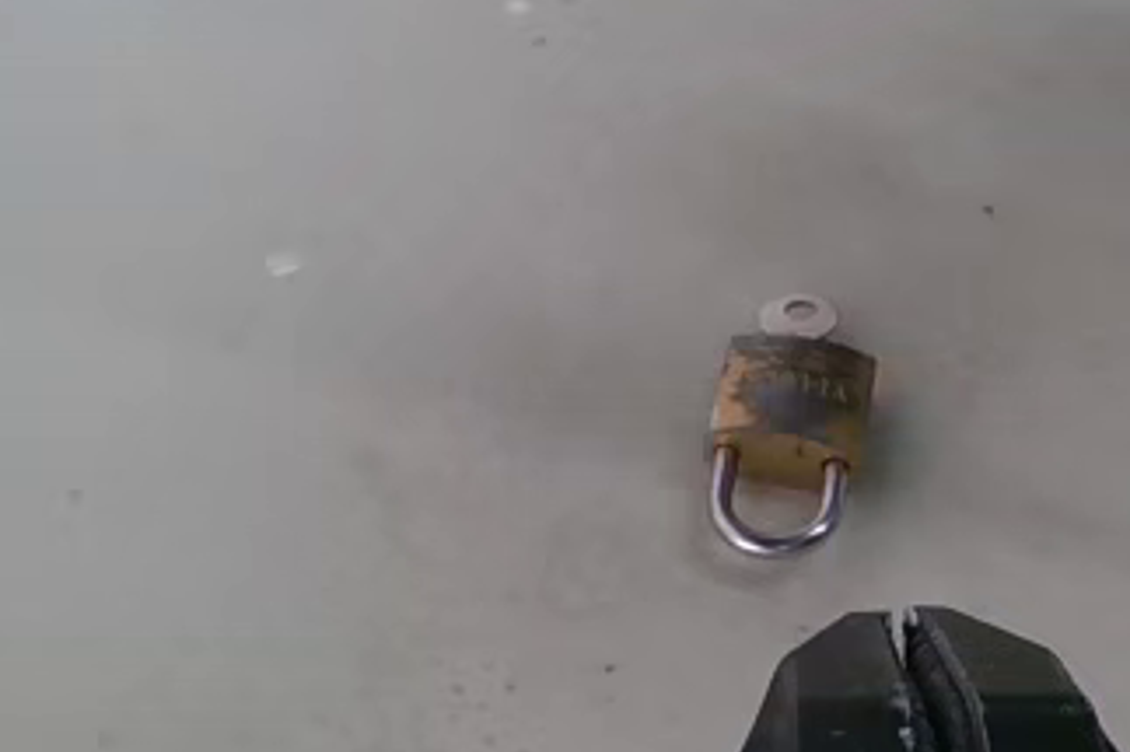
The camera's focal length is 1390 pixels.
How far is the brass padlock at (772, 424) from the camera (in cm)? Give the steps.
True span ≈ 2.3 cm
Edges: (711, 414), (863, 440)
Apparent span = √((863 − 711)² + (440 − 414)²) = 154 px
Distance from the camera = focal length × true span / apparent span = 1390 × 2.3 / 154 = 20.8 cm
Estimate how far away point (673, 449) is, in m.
0.215
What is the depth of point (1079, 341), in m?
0.237
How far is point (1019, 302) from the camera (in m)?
0.243
